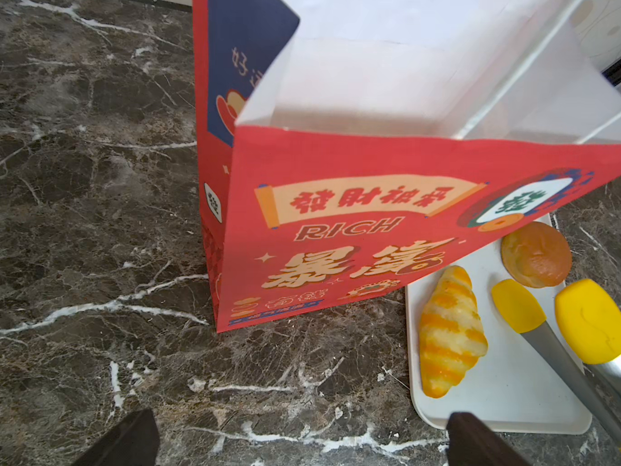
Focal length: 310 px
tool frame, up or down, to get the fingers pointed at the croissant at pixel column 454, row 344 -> In the gripper's own frame, the vertical direction toward the croissant at pixel column 454, row 344 is down.
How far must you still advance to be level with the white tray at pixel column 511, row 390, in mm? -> Roughly 214 mm.
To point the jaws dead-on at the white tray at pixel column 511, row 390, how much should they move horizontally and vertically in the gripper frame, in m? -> Go 0.273 m to the right and 0.240 m down.
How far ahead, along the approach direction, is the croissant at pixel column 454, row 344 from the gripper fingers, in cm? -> The croissant at pixel column 454, row 344 is 19.9 cm ahead.
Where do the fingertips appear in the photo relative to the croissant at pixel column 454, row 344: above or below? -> The fingertips appear below the croissant at pixel column 454, row 344 in the photo.
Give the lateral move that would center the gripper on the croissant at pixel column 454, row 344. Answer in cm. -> Probably 17.3 cm to the right.
